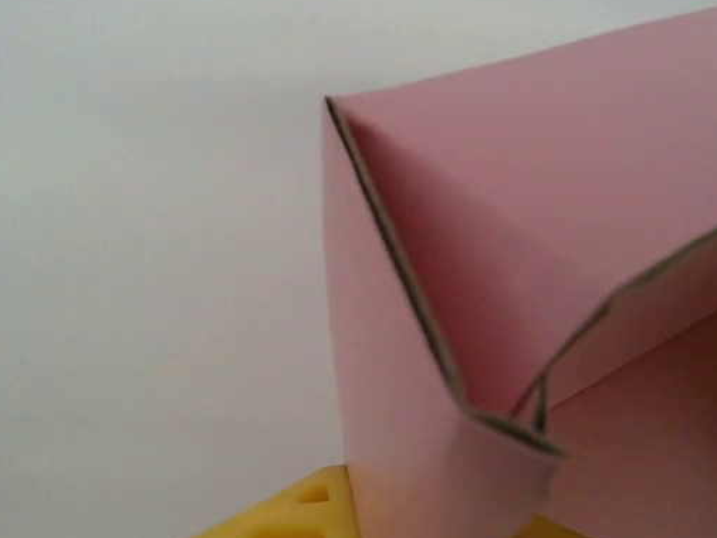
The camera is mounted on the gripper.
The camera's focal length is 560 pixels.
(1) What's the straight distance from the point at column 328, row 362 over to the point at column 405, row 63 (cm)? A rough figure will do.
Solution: Estimated: 19cm.
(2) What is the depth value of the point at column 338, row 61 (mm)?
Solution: 331mm.
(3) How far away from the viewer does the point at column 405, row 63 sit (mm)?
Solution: I'd estimate 337mm.
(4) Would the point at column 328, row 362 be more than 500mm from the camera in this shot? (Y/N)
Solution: N
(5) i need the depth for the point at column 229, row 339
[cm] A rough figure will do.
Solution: Around 25cm.
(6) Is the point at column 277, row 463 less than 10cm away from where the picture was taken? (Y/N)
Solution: N
